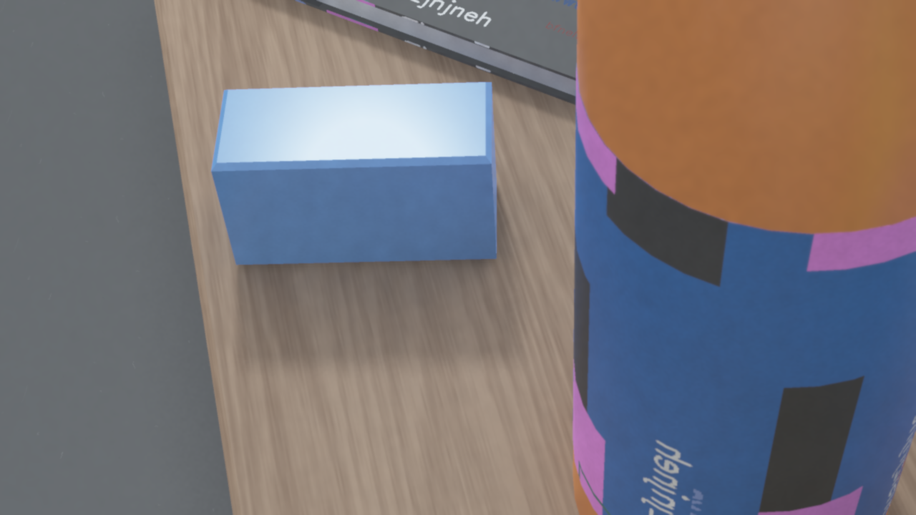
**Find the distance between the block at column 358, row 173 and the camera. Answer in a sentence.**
The depth is 34 centimeters.

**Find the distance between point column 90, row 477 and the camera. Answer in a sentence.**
The depth is 110 centimeters.

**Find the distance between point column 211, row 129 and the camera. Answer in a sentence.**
The depth is 40 centimeters.

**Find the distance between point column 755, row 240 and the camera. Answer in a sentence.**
The depth is 21 centimeters.

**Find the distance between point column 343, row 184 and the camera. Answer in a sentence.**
The depth is 34 centimeters.

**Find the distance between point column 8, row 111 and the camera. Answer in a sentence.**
The depth is 135 centimeters.

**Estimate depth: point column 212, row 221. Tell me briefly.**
Depth: 38 centimeters.

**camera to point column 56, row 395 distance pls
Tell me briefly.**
Roughly 115 centimeters from the viewpoint.

